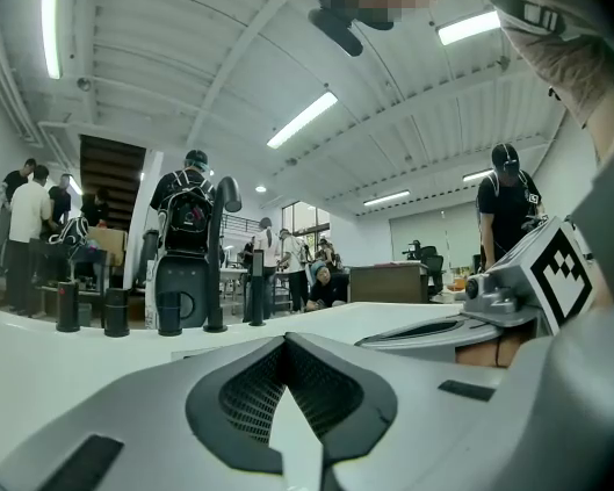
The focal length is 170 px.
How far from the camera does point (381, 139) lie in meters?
2.592

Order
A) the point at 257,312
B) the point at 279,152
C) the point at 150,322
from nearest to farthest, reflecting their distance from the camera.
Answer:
the point at 257,312 < the point at 150,322 < the point at 279,152

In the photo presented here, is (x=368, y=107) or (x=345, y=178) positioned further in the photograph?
(x=345, y=178)

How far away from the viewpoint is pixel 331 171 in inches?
139.68

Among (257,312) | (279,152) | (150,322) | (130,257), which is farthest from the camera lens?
(279,152)

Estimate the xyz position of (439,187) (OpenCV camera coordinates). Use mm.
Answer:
(3500, -1502, 3976)

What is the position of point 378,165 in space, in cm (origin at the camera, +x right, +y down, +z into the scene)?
(148.4, -161.8, 330.0)

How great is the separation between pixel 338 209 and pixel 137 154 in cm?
497.2

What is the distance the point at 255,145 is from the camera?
2.680 metres

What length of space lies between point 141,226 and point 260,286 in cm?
323.6

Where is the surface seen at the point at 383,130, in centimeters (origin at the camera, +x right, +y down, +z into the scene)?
(123.5, -179.1, 238.5)

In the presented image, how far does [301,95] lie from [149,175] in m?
2.632

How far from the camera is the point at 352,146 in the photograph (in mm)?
2795

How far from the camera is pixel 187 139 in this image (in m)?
2.101

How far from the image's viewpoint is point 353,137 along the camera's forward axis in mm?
2350

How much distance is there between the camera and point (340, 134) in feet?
8.179

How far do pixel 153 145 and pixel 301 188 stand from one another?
3202mm

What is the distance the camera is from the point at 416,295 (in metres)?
0.934

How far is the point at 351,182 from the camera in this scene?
4.016 m

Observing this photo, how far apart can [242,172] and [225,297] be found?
2402mm

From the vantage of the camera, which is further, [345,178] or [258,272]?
[345,178]

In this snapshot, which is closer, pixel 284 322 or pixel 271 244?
pixel 284 322

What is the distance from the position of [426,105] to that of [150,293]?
3891 millimetres
